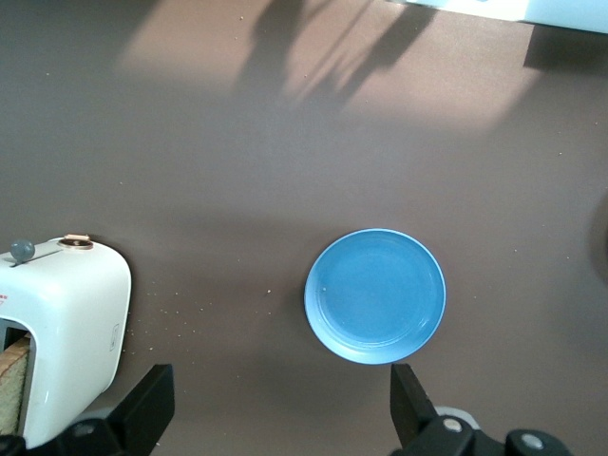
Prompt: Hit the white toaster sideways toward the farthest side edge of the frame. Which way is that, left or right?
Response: right

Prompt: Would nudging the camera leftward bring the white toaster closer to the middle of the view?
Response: yes

